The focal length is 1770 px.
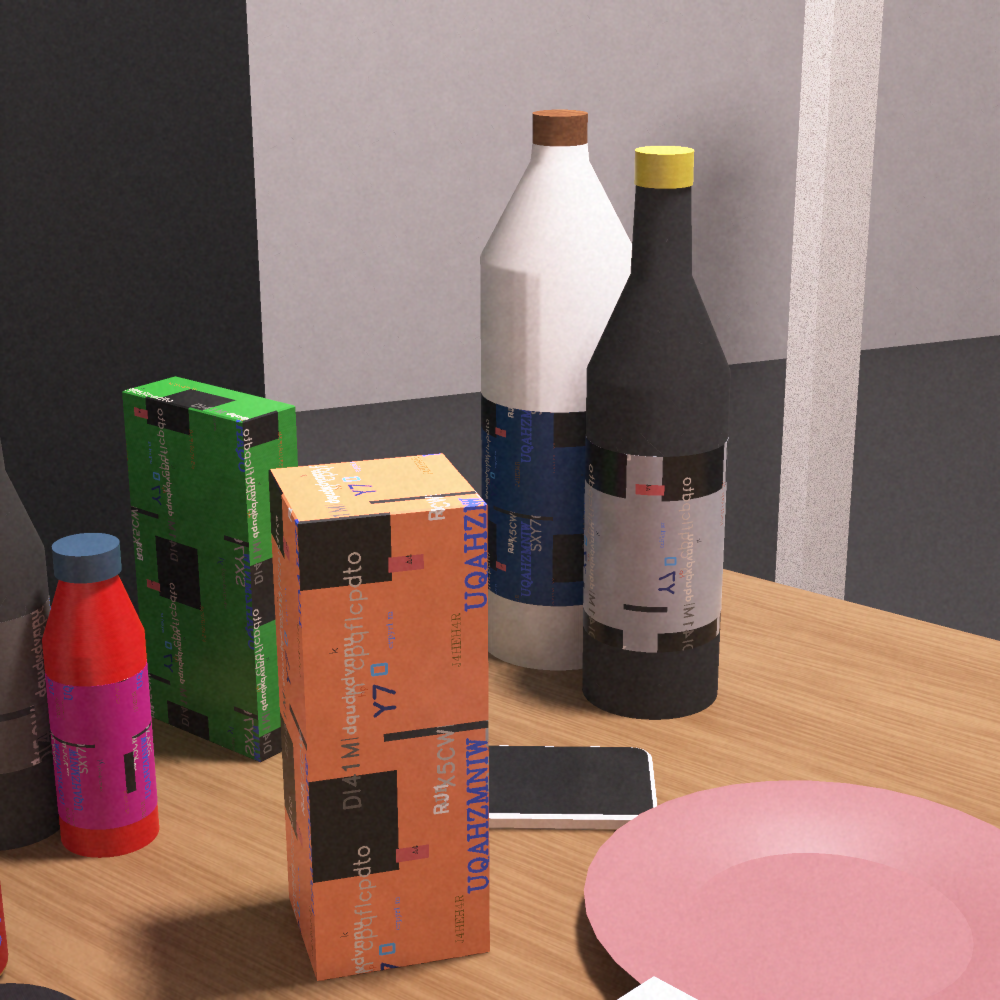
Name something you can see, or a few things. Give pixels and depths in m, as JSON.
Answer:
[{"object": "bottle", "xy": [99, 703], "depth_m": 0.802}]

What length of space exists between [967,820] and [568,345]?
0.323 meters

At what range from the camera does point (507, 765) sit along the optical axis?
35.25 inches

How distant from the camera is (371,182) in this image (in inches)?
149.80

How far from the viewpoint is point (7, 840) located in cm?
83.3

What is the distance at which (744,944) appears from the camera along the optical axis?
2.467 feet

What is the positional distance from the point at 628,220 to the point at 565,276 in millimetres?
3163

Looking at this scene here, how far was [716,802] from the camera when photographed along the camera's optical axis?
844 mm

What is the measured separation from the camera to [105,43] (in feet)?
4.019

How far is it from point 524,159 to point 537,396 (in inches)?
119.21

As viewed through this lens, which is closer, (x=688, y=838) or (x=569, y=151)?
(x=688, y=838)

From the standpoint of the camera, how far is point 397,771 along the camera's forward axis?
71.3 cm

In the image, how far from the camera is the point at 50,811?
2.769 feet

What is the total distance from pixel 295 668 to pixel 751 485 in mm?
2775

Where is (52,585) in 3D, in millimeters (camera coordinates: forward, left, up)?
(1286, 325, -62)

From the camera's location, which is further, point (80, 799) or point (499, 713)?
point (499, 713)

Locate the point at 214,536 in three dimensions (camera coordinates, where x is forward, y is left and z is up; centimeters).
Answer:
(89.1, 14.3, -1.8)
